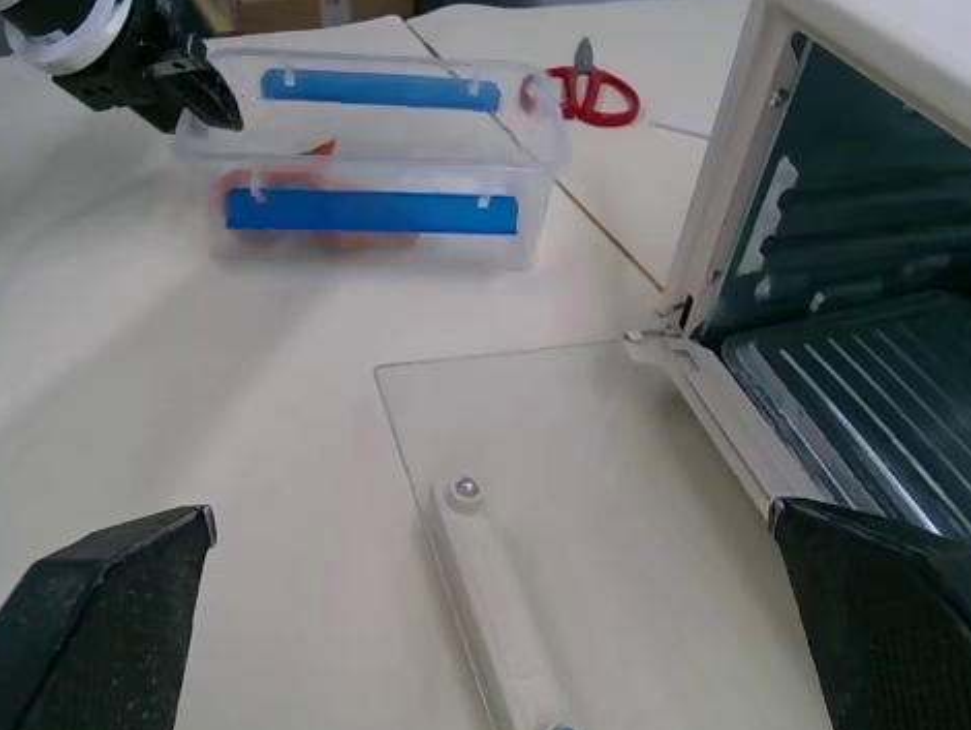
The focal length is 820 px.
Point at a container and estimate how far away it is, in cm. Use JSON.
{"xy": [439, 191], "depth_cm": 40.8}
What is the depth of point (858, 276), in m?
0.37
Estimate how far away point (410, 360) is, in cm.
40.4
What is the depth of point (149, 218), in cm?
47.3
